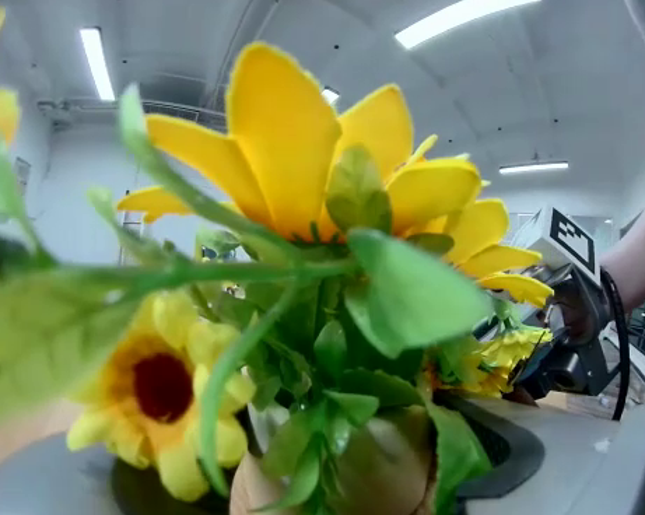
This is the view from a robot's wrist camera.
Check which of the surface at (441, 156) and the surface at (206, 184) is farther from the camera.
surface at (441, 156)
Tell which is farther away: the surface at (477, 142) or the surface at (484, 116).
surface at (477, 142)
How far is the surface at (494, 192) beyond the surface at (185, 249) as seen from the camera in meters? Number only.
0.69
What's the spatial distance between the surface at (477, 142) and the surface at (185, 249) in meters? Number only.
5.59
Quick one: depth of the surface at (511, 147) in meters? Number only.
3.07
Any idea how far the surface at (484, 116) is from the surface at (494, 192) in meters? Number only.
1.89
